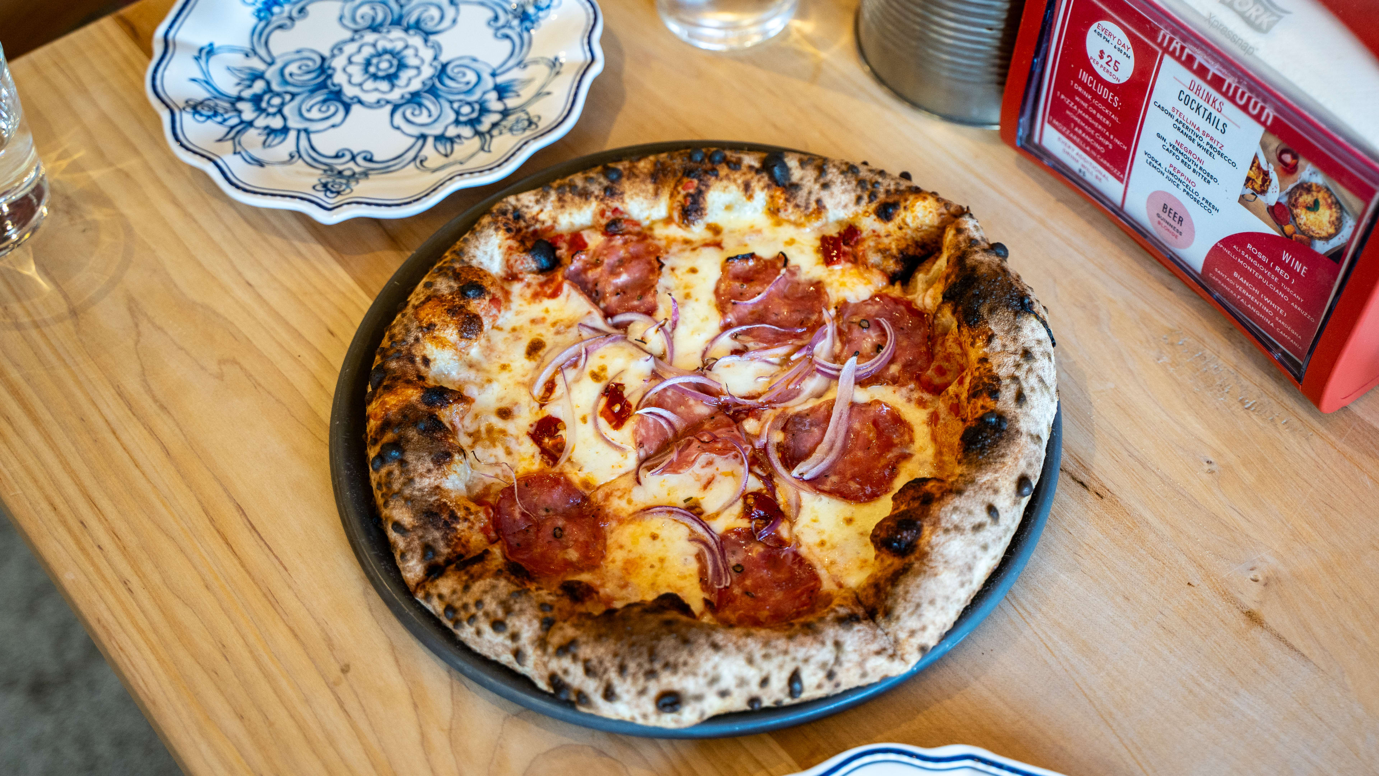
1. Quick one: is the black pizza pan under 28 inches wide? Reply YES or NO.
YES
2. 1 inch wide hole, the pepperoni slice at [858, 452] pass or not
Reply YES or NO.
NO
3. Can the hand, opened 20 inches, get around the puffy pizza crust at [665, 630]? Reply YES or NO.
YES
